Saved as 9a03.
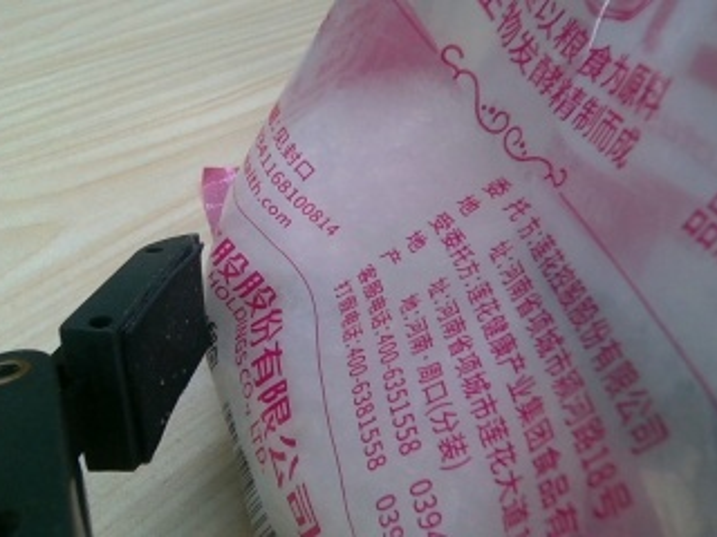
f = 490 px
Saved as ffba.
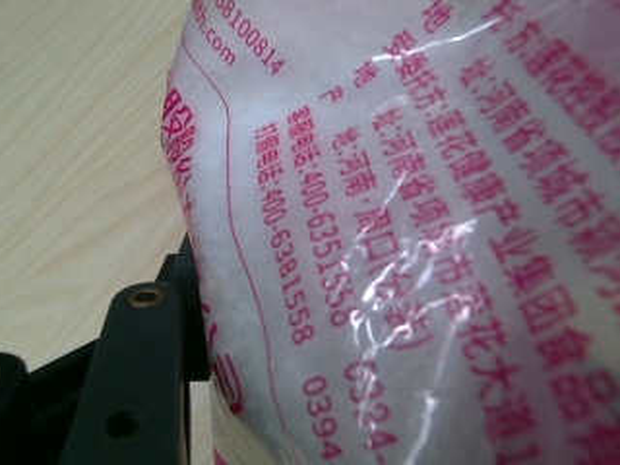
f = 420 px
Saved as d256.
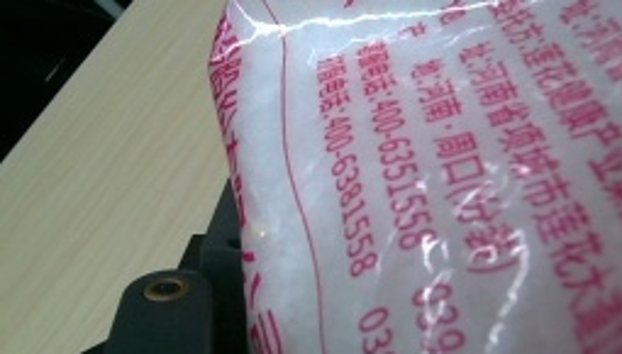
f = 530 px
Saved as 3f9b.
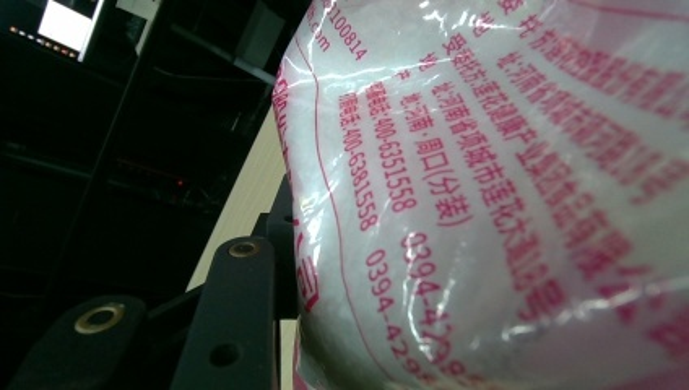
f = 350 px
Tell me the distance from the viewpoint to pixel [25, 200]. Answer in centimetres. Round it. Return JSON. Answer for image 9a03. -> {"estimate_cm": 15}
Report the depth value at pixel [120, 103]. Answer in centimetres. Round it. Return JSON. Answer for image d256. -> {"estimate_cm": 39}
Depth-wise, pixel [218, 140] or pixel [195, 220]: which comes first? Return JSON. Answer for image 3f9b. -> {"estimate": "pixel [195, 220]"}
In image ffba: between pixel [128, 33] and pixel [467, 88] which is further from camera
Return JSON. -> {"estimate": "pixel [128, 33]"}
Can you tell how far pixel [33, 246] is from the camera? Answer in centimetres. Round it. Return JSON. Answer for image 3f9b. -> {"estimate_cm": 148}
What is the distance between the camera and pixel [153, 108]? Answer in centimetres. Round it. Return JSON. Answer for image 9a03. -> {"estimate_cm": 19}
